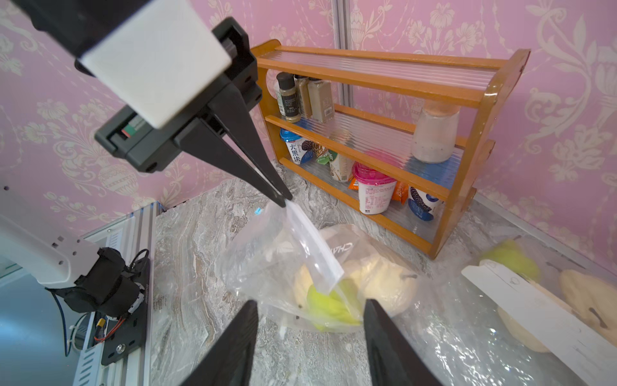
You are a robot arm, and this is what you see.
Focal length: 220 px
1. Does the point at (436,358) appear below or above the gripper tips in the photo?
below
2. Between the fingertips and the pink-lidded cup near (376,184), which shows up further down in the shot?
the fingertips
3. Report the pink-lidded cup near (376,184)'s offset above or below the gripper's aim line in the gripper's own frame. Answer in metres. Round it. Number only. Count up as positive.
-0.09
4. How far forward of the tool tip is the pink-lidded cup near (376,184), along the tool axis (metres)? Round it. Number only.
0.31
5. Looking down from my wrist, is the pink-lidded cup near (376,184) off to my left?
no
